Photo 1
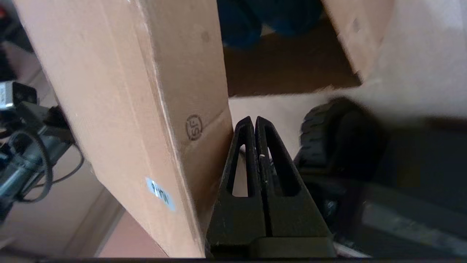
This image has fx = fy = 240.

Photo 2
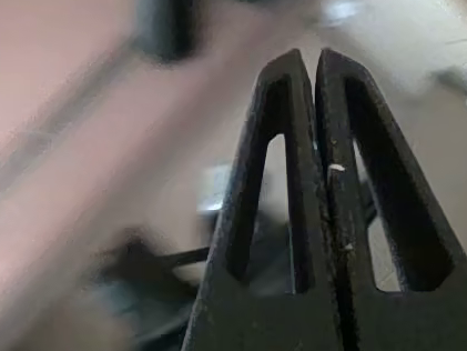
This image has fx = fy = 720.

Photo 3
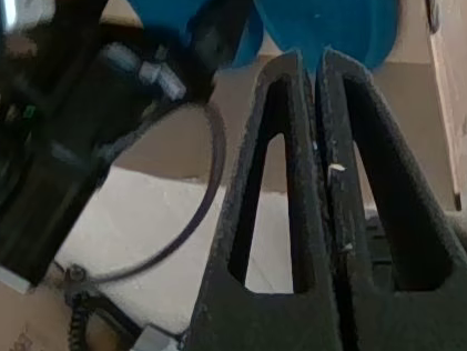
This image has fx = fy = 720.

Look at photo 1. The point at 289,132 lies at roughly 0.662 m from the camera.
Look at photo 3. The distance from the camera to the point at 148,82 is 0.364 m.
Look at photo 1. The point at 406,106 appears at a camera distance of 0.374 m.
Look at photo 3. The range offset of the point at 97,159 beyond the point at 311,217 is 0.263 m.
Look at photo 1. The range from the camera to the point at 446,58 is 0.280 m.
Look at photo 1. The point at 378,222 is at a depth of 0.255 m.
